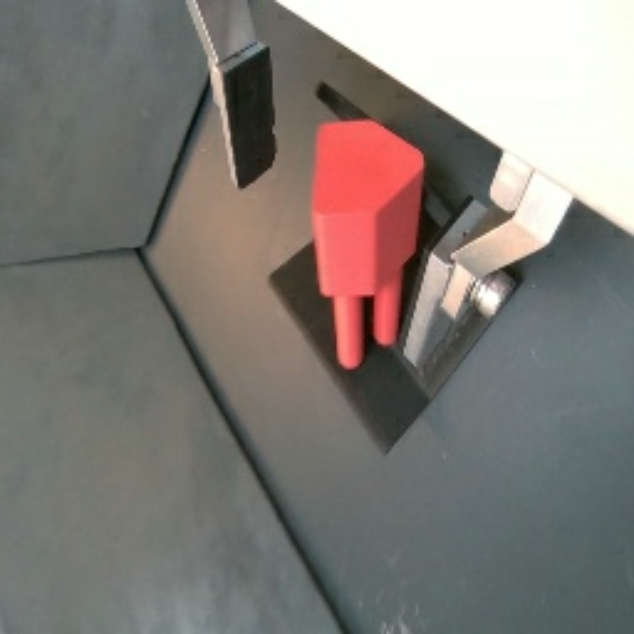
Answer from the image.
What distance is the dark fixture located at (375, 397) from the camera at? 0.243 m
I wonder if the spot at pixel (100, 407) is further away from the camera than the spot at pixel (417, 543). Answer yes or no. Yes
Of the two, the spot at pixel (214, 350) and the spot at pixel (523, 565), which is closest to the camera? The spot at pixel (523, 565)
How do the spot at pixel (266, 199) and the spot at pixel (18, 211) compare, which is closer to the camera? The spot at pixel (266, 199)
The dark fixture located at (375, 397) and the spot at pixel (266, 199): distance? 0.153 m
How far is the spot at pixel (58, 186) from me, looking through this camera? 0.371 m
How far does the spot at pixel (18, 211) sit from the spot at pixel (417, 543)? 0.429 m
